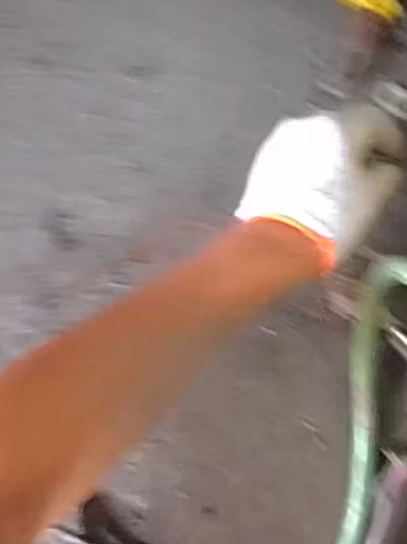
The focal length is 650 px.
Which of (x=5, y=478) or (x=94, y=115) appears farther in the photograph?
(x=94, y=115)

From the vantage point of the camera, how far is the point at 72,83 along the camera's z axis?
544 millimetres

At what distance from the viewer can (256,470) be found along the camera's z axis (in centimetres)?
55.4

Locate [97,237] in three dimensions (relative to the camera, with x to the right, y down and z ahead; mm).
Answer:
(-84, -26, 543)

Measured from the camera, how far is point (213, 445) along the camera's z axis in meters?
0.552

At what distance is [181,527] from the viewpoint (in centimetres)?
55.3

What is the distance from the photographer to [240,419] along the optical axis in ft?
1.812

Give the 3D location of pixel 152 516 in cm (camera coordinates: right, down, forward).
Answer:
(-4.3, 20.8, 55.1)

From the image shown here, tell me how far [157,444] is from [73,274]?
0.513 ft

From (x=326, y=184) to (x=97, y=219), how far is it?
0.689 feet

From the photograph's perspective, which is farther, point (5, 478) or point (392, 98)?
point (392, 98)

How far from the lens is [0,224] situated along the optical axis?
0.539 metres

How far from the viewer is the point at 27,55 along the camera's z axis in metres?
0.536

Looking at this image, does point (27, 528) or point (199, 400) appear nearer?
point (27, 528)

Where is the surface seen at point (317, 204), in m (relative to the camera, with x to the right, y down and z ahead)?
(0.071, -0.041, 0.408)

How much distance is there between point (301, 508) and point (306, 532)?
22 millimetres

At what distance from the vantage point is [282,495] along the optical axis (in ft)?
1.816

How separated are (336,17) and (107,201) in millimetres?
236

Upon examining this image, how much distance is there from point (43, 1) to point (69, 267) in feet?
0.670

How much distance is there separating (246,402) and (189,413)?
0.048m

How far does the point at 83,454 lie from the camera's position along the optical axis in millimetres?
347
